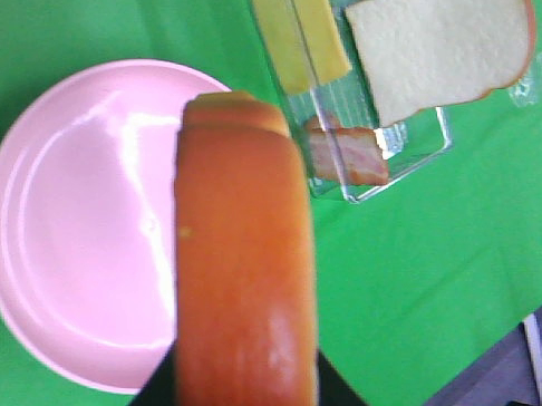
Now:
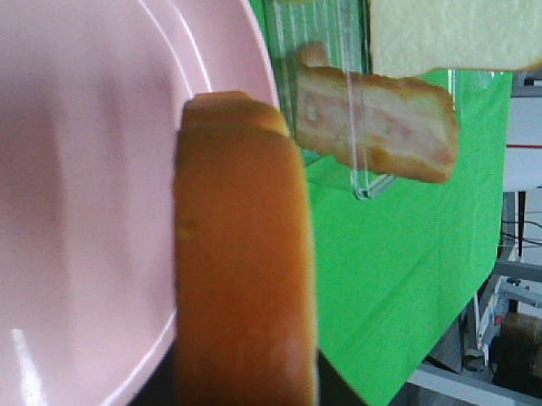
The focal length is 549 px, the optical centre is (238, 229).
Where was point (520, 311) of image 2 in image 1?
out of view
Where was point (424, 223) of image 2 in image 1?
[473, 223]
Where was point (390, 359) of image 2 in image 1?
[456, 335]
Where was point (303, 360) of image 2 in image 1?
moved
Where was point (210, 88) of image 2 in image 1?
hidden
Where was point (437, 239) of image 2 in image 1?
[496, 235]
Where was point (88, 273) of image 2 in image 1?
hidden
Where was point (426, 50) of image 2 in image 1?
[410, 99]
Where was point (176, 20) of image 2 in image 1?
hidden
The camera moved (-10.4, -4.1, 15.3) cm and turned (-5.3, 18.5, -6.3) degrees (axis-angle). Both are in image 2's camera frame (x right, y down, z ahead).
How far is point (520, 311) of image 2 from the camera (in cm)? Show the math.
Match in image 1: out of view, so can't triangulate
Estimated depth ≈ 307.2 cm
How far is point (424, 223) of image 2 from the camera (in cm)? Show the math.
Match in image 1: (473, 223)
Lens distortion: small
Corrected for the turn = (473, 223) rotated by (5.3, -18.5, 6.3) degrees = (286, 189)
Shift in x = 286 - 424 = -138 px
Pixels from centre = 286 - 238 = 48 px
Depth = (focal length · move right - pixels from centre · move ahead) / shift = (549 · (-10.4) - 48 · 15.3) / (-138) = (-5709.6 - 734.4) / (-138) = -6444 / (-138) = 46.7 cm
